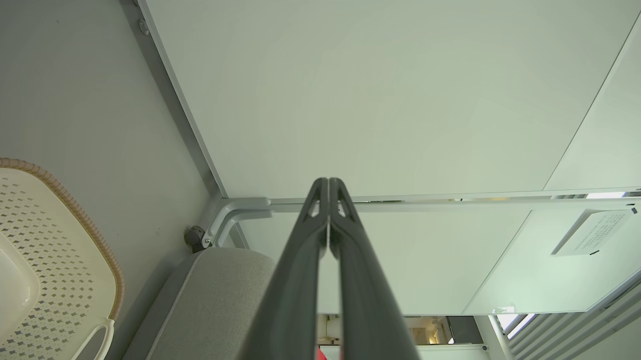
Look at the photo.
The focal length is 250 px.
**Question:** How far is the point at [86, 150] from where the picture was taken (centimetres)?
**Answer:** It's about 48.3 cm away.

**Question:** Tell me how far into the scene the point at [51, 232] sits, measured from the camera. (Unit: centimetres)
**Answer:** 34.2 cm, roughly.

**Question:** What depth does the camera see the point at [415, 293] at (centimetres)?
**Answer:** 131.7 cm from the camera.

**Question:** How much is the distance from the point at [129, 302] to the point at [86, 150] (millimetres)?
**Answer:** approx 369 mm

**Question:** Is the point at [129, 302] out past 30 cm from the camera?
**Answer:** Yes.

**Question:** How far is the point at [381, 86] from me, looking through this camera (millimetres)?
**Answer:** About 641 mm.

